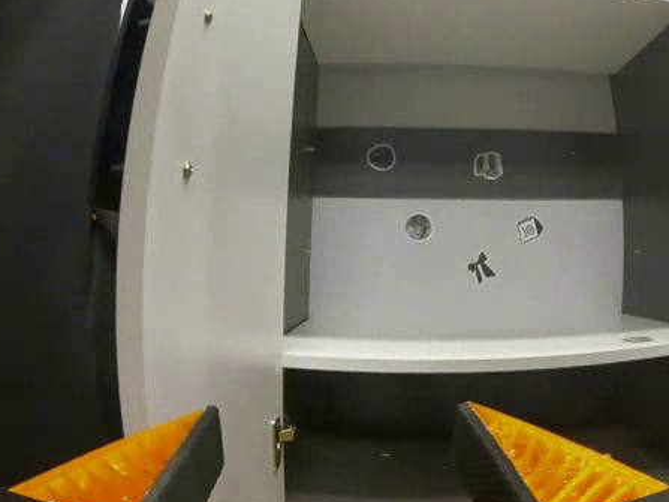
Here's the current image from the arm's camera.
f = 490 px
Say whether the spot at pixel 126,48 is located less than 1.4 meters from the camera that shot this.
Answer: Yes.
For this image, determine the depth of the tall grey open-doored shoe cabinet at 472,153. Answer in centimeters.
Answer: 73.3 centimeters, roughly.
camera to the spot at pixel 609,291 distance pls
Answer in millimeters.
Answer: Close to 714 millimeters.
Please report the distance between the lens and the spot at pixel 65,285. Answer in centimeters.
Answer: That's 81.9 centimeters.
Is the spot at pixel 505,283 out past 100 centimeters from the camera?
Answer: No.
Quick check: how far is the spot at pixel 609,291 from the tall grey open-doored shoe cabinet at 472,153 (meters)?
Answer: Estimated: 0.358 meters.
